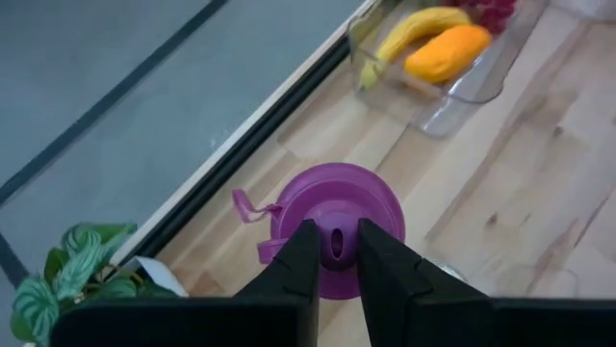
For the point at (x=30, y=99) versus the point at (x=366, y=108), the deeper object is the point at (x=30, y=99).
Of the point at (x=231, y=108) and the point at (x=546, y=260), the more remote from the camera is the point at (x=231, y=108).
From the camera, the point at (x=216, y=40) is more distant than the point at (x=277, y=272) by 1490 millimetres.
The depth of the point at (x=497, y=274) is 342 millimetres.
